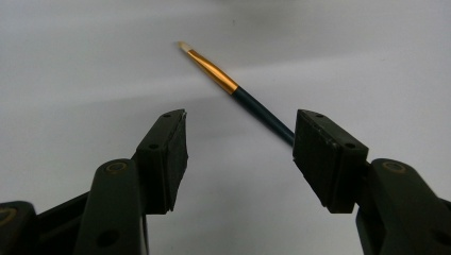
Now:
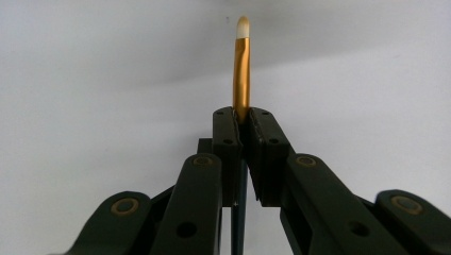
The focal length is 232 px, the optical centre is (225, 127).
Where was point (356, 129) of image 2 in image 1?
[357, 123]
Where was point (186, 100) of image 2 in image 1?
[195, 91]
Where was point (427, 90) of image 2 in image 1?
[413, 88]
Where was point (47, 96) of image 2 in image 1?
[56, 83]
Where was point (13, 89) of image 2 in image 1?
[21, 76]
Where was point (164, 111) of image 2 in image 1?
[173, 101]
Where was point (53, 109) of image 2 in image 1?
[60, 97]
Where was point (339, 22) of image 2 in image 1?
[330, 27]
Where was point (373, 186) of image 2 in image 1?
hidden
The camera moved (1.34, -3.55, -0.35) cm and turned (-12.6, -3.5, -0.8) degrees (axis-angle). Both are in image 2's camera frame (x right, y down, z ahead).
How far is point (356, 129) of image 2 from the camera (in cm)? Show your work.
Match in image 1: (357, 123)
Lens distortion: small
Corrected for the turn = (357, 123) rotated by (12.6, 3.5, 0.8) degrees = (381, 72)
Parallax in y = 72 − 129 = -57 px
Pixels from centre = 72 − 127 = -55 px
Depth = (focal length × move down − pixels from centre × move ahead) ÷ parallax = (232 × (-3.55) − (-55) × (-0.35)) ÷ (-57) = (-823.6 − 19.25) ÷ (-57) = -842.85 ÷ (-57) = 14.8 cm
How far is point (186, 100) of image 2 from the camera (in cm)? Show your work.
Match in image 1: (195, 91)
Lens distortion: small
Corrected for the turn = (195, 91) rotated by (12.6, 3.5, 0.8) degrees = (209, 36)
Parallax in y = 36 − 100 = -64 px
Pixels from centre = 36 − 127 = -91 px
Depth = (focal length × move down − pixels from centre × move ahead) ÷ parallax = (232 × (-3.55) − (-91) × (-0.35)) ÷ (-64) = (-823.6 − 31.85) ÷ (-64) = -855.45 ÷ (-64) = 13.4 cm
